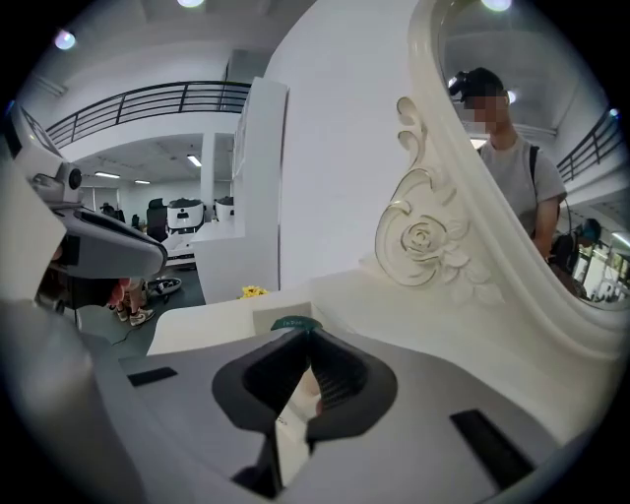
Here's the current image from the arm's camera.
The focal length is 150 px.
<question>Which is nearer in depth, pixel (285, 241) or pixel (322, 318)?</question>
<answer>pixel (322, 318)</answer>
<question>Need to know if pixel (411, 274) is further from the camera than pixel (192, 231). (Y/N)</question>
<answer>N</answer>
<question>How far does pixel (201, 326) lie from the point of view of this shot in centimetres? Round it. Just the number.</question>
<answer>22</answer>
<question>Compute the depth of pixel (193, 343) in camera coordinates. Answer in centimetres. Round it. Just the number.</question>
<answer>19</answer>
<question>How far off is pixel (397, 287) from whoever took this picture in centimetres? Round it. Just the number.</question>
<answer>23</answer>
